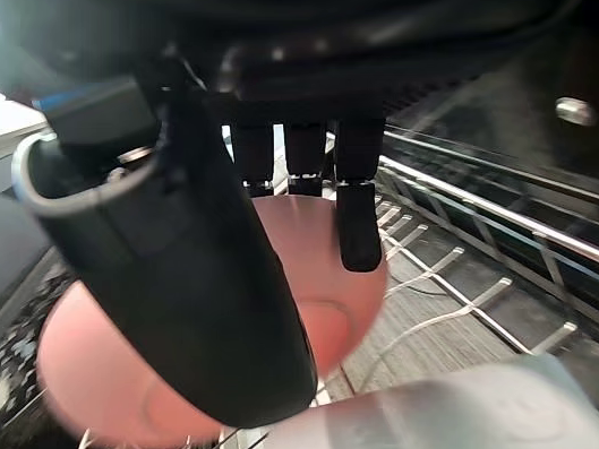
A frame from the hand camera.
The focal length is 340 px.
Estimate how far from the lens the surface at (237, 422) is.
Looks like 3.0 in.
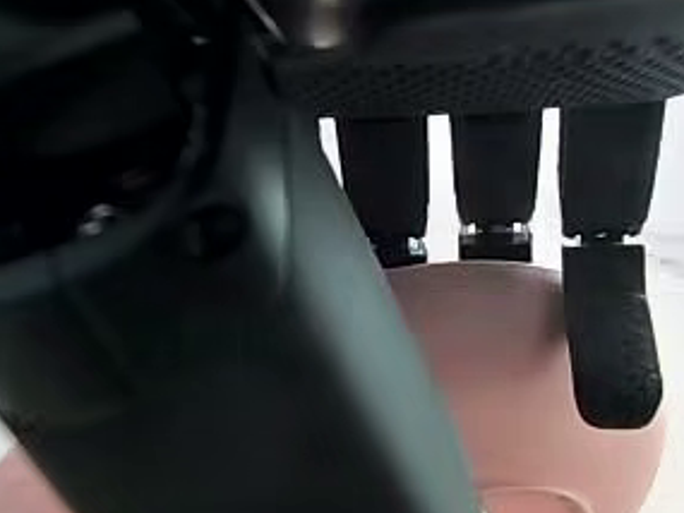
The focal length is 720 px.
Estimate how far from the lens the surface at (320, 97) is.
Looks like 3.3 in.
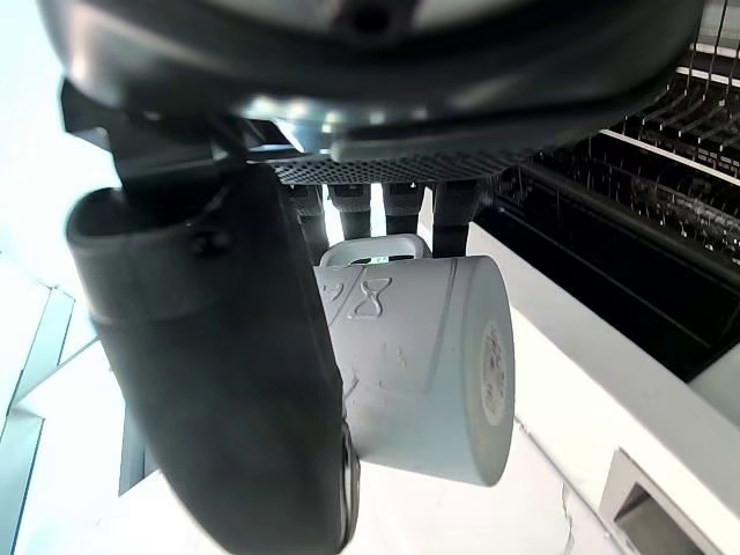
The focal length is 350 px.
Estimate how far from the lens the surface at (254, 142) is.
Looks like 2.6 in.
